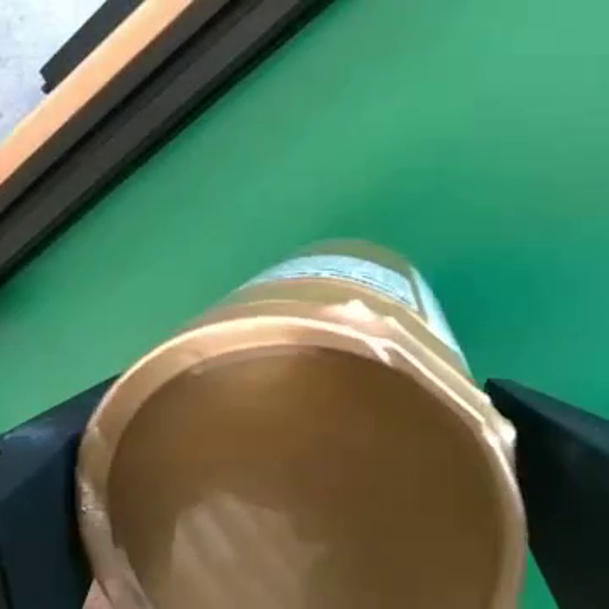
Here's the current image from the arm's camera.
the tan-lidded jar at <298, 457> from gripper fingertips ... 3 centimeters
